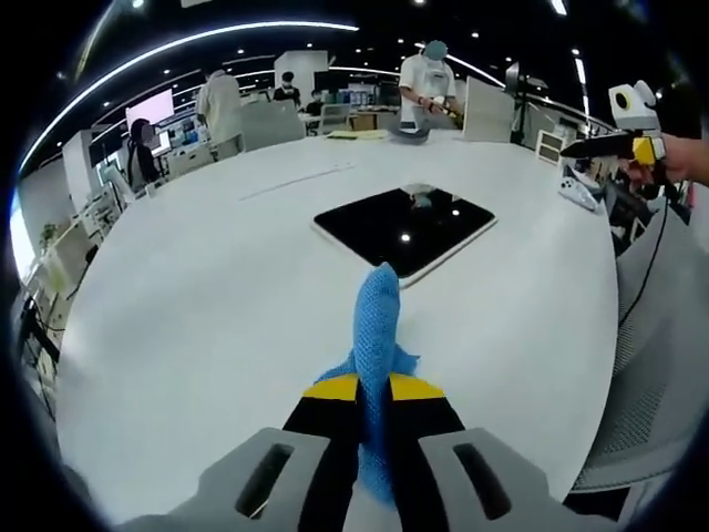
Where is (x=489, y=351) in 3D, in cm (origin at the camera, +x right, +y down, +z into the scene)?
(9.5, 6.3, 15.8)

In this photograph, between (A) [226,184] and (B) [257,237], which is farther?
(A) [226,184]

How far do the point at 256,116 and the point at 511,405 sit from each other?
177.9 centimetres

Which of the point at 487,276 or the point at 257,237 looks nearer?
the point at 487,276

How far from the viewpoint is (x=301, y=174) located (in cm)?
47.7

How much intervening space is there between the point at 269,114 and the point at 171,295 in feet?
5.26

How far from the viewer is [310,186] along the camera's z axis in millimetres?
412

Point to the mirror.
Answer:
[404, 227]

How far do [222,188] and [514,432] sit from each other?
0.65 m

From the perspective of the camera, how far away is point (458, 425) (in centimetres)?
6.2

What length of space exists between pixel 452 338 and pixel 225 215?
1.264 ft

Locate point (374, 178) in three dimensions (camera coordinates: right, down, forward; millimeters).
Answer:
(15, -182, 436)

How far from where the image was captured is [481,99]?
2.901ft

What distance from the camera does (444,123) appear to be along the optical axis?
1442 millimetres

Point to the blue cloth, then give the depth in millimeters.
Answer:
(377, 321), 119 millimeters

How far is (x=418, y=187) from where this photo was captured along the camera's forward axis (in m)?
0.39

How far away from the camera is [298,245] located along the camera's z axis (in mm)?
265

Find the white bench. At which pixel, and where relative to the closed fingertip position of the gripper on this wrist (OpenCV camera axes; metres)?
(199, 310), offset (-0.164, -0.011, 0.063)

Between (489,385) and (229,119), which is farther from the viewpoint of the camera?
(229,119)

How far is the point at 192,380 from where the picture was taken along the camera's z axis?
5.22 inches
